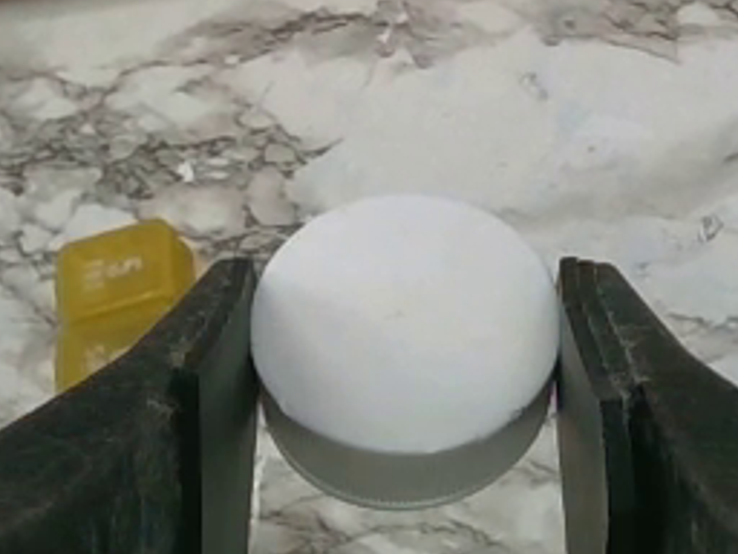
How far is the spot at pixel x=543, y=119 from me, looking through this camera?

The spot at pixel x=543, y=119 sits 37.3 cm from the camera.

Estimate depth: the spot at pixel x=356, y=425.

In camera coordinates, the spot at pixel x=356, y=425 has a depth of 13.2 cm.

Is the spot at pixel x=157, y=145 in front of the spot at pixel x=670, y=353, as seen from the camera? Answer yes or no.

no

